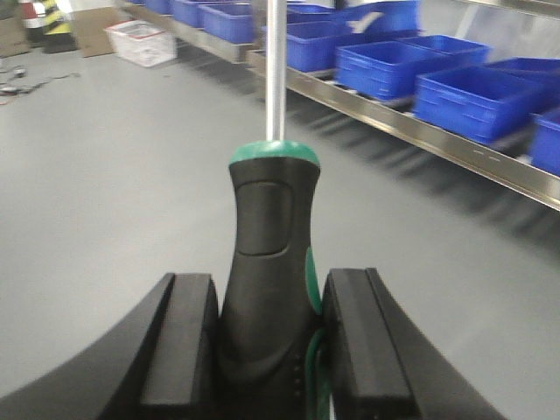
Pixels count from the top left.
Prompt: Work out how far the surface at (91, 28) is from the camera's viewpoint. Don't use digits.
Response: Three hundred fifty-one centimetres

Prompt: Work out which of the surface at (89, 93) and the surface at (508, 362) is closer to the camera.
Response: The surface at (508, 362)

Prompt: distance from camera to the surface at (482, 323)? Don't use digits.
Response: One hundred thirty-six centimetres

